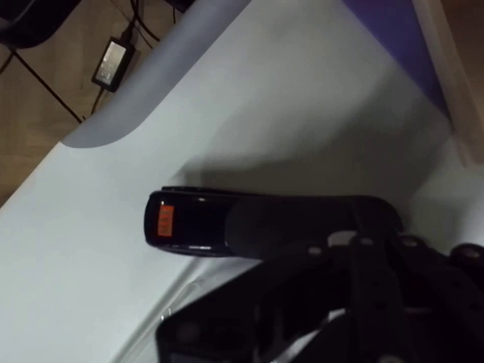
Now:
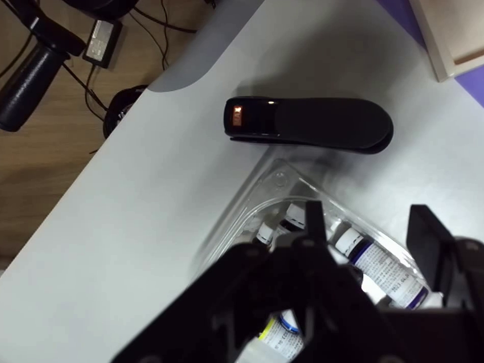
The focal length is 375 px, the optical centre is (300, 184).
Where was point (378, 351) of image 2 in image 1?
on the gripper
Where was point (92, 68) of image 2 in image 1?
[101, 92]
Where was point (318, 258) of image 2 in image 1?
on the gripper
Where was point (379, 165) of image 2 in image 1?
hidden
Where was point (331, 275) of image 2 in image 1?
on the gripper
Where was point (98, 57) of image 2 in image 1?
[107, 81]
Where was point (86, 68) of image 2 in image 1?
[94, 91]
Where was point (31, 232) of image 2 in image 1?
hidden
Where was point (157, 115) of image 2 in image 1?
[68, 180]
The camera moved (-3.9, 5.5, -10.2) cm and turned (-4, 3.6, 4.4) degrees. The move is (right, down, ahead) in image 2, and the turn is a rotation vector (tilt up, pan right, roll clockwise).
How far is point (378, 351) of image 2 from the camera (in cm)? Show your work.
Same point in image 1: it moves with the camera, so can't triangulate
Estimated depth ≈ 7.2 cm
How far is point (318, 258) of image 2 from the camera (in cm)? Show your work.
Same point in image 1: it moves with the camera, so can't triangulate
Estimated depth ≈ 11.5 cm
